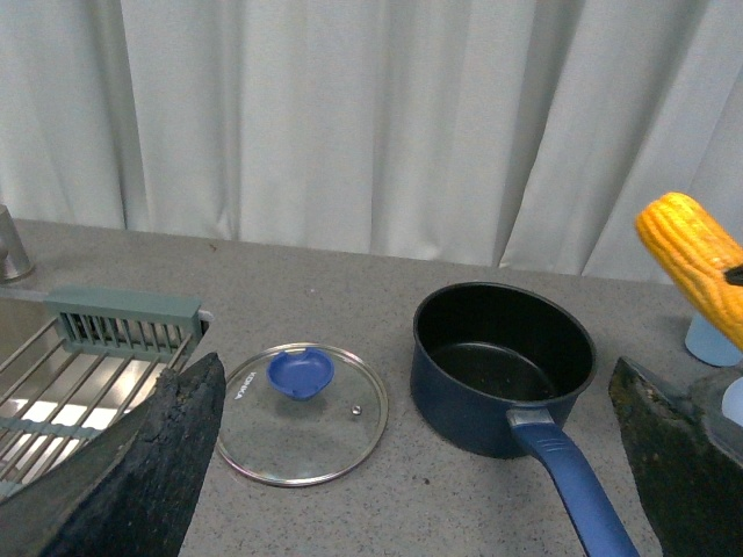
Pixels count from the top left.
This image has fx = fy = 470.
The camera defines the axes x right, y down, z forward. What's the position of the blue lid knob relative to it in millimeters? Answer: (-62, 82, 430)
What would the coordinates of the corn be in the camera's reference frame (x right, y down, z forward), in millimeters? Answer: (235, -26, 333)
